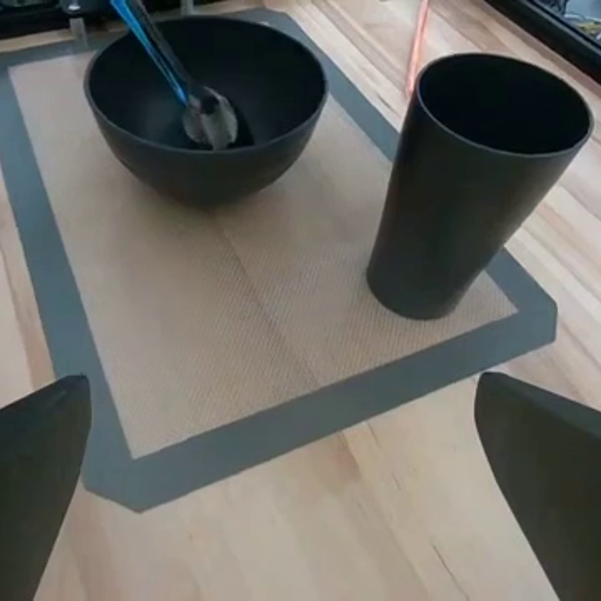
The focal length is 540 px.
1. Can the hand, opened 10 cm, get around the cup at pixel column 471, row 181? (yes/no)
yes
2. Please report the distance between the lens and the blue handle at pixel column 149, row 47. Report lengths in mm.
358 mm
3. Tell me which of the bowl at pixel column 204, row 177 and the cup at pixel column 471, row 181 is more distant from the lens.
the bowl
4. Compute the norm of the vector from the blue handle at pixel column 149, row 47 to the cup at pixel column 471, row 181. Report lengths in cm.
23.4 cm
